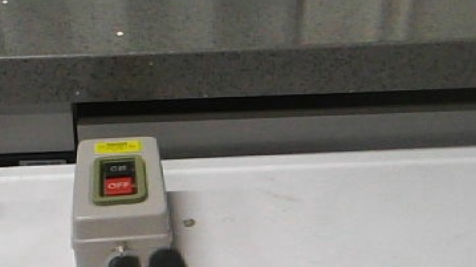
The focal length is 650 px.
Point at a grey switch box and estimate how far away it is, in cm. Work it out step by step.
Position in the image: (121, 211)
Edge pixels: (74, 213), (167, 206)
Size in the image = sqrt((167 - 74)^2 + (213 - 206)^2) = 93 px
True size ≈ 5.5 cm
Distance from the camera = focal length * true size / size in the image = 650 * 5.5 / 93 = 38.4 cm
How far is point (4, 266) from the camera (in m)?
0.419
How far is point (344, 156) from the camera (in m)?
0.535
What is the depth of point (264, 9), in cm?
59.4
